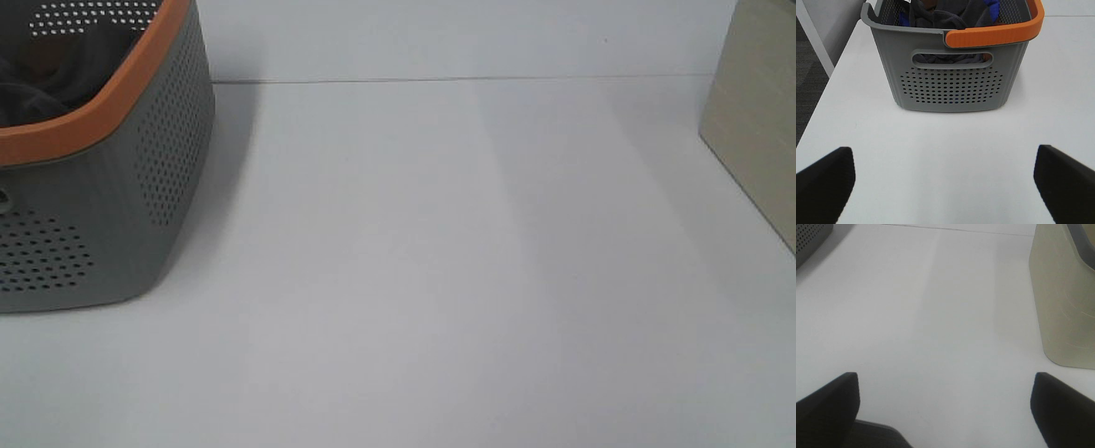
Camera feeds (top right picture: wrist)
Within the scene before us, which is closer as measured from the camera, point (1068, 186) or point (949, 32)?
point (1068, 186)

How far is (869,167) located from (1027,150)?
269 millimetres

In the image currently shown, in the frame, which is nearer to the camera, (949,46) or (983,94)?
(949,46)

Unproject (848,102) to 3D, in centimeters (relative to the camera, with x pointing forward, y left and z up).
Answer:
(47.8, 19.8, -0.1)

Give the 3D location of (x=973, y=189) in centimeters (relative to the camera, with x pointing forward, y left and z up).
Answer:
(35.7, -4.3, -13.6)

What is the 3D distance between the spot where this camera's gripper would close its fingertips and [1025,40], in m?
0.253

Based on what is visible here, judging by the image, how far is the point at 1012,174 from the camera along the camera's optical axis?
372 millimetres

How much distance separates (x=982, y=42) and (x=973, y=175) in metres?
0.207

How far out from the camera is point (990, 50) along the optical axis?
0.329m

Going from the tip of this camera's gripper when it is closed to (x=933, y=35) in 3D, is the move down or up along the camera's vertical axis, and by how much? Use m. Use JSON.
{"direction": "up", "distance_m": 0.119}

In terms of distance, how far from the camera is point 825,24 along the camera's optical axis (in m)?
0.559

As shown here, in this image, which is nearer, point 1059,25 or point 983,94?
point 983,94

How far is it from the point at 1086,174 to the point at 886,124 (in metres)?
0.388

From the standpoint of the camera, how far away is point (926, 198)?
1.145ft

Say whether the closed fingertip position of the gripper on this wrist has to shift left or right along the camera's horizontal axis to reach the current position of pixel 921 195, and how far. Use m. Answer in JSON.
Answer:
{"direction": "left", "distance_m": 0.034}

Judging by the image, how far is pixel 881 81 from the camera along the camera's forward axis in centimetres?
51.8

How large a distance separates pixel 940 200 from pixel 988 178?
0.084 metres

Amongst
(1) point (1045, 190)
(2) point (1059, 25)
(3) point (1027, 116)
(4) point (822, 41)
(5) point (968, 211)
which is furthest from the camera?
(2) point (1059, 25)

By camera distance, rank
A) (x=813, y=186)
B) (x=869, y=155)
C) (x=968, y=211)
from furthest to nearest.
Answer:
1. (x=869, y=155)
2. (x=968, y=211)
3. (x=813, y=186)

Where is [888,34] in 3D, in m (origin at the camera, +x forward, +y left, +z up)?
(0.314, 0.076, 0.091)

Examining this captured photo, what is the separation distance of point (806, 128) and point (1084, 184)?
0.470 m

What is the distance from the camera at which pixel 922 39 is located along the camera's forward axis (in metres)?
0.312

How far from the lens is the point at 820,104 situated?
47.8cm

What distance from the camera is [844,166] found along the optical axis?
0.354 feet

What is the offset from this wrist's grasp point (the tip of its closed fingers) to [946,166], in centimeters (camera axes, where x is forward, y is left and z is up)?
(26.2, -0.3, -7.5)

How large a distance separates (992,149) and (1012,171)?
47 millimetres

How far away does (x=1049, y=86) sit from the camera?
19.66 inches
